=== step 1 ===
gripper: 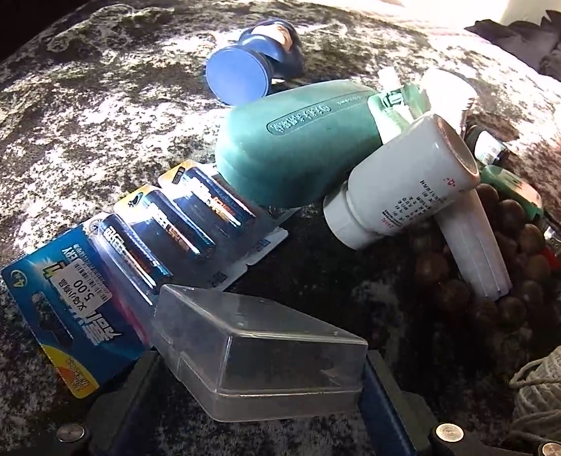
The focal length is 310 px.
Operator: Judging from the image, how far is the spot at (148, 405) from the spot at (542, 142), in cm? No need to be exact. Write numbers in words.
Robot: forty-eight centimetres
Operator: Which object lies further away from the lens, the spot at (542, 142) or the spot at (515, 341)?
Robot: the spot at (542, 142)
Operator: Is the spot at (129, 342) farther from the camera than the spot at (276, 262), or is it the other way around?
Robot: the spot at (276, 262)
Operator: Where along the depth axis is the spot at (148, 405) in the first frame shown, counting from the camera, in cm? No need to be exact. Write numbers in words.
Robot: nine centimetres
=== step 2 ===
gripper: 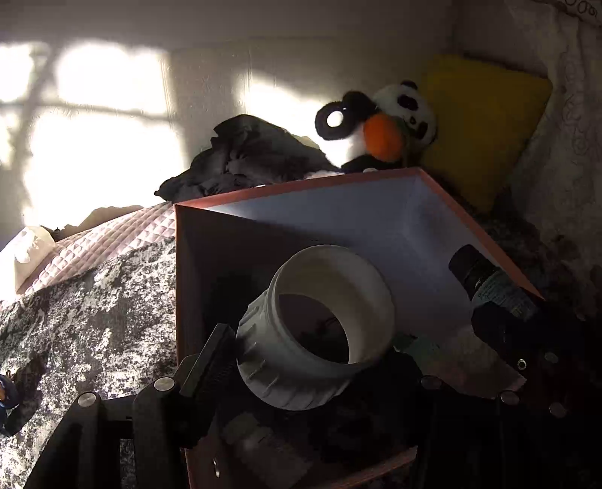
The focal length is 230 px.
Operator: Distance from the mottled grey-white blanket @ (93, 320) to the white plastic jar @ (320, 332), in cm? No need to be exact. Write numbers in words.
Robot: thirty-three centimetres
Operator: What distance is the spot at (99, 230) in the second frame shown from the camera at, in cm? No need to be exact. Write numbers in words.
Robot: forty-six centimetres
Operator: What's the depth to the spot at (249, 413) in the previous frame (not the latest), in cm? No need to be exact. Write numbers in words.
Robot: eight centimetres
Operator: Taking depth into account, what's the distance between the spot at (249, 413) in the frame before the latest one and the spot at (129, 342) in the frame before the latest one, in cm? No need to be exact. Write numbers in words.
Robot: nine centimetres
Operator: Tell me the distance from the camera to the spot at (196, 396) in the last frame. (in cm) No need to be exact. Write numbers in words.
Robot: seven centimetres
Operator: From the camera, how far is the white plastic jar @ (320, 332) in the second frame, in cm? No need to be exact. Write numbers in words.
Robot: thirty centimetres
